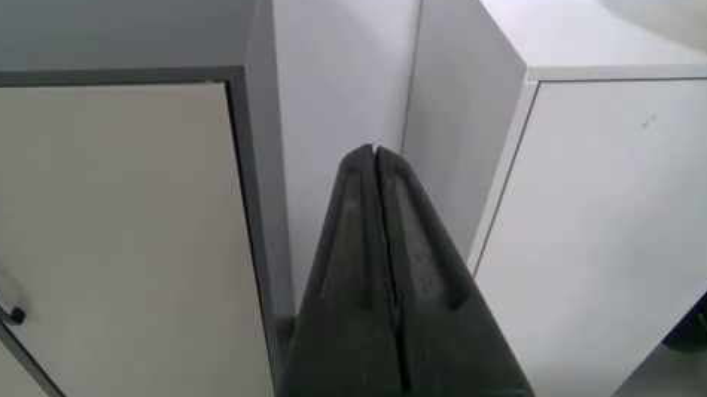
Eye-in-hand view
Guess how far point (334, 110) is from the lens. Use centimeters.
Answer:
72 cm.
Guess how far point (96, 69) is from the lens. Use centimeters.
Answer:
29 cm.
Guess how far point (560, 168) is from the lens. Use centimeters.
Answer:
39 cm.
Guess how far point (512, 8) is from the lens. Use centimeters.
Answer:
39 cm.
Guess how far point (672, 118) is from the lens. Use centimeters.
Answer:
36 cm.
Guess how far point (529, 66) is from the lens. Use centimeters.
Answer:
32 cm.
